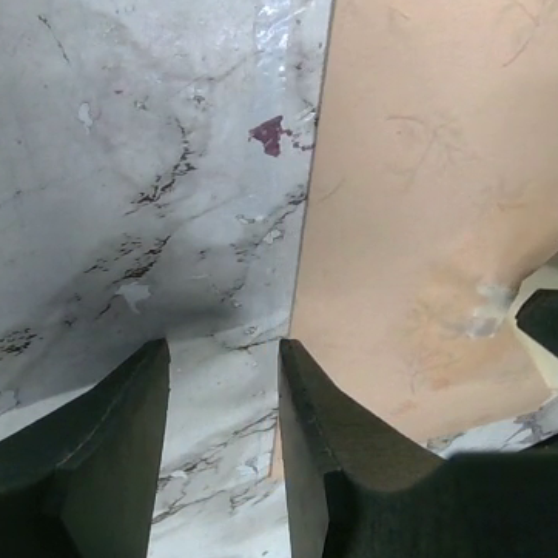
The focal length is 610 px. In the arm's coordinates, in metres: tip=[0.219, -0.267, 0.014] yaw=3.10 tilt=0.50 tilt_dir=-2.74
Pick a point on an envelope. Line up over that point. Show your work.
Envelope: at (443, 161)
Where the gripper would land: (206, 331)
Gap right in the picture: about 0.065 m
Gap up in the picture: about 0.036 m
Picture right, in the arm's axes = (cos(yaw), sin(yaw)) = (cos(3.10), sin(3.10)) = (-0.999, 0.042)
Picture up, in the arm's axes = (-sin(yaw), cos(yaw)) = (-0.042, -0.999)
Move = gap right * picture right + gap up * picture up = 0.065 * (-0.999, 0.042) + 0.036 * (-0.042, -0.999) = (-0.066, -0.033) m
New position = tip + move = (0.219, -0.267) + (-0.066, -0.033) = (0.153, -0.300) m
Distance to move = sqrt((-0.066)^2 + (-0.033)^2) = 0.074 m
Lined up before the move (within 0.02 m)? 0.074 >= 0.02, so no
